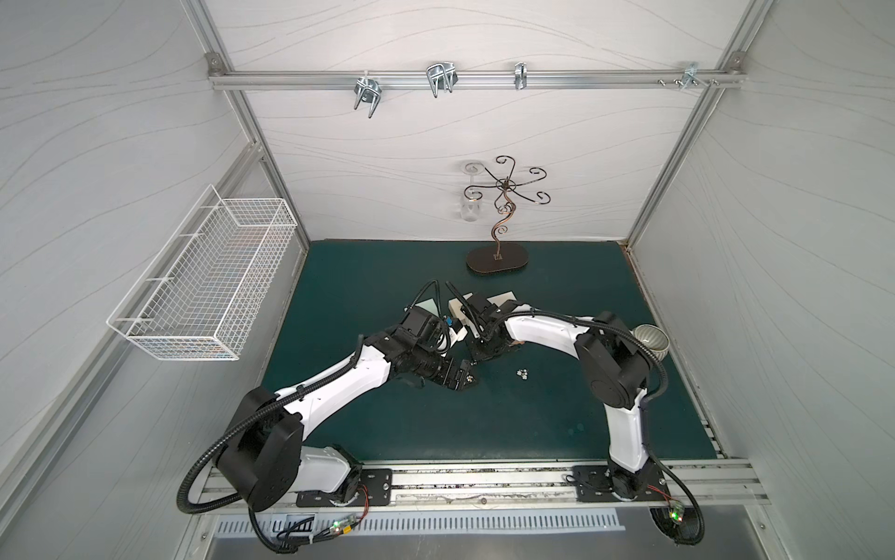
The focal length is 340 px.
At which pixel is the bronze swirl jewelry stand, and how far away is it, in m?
(507, 198), 0.988 m
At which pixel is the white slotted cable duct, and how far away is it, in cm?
(596, 521), 71.7 cm
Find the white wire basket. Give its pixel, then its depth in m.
(241, 257), 0.760 m
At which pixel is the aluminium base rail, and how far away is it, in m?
(676, 483), 0.726 m
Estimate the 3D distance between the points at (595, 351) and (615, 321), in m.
0.070
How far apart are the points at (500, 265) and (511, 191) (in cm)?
30.3
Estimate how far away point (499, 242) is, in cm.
112.3
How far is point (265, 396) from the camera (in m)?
0.443
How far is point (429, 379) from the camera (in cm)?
71.8
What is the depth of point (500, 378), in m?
0.920
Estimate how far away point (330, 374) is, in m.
0.499
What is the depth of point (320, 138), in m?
0.968
